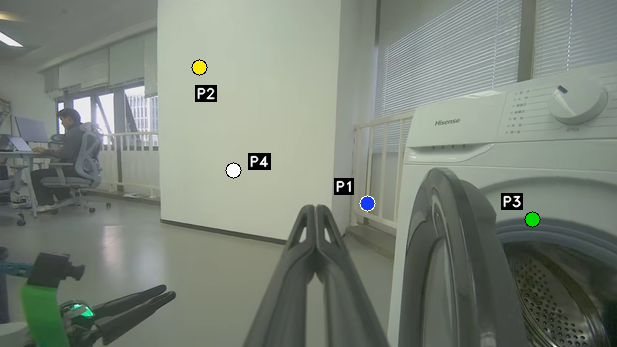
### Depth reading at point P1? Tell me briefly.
Maybe 209 centimetres.

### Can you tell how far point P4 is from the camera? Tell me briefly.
It's roughly 212 centimetres from the lens.

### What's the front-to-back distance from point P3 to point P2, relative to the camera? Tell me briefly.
It's 176 centimetres deeper.

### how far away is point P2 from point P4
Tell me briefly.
I get 96 centimetres.

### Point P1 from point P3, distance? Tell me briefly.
It's about 177 centimetres.

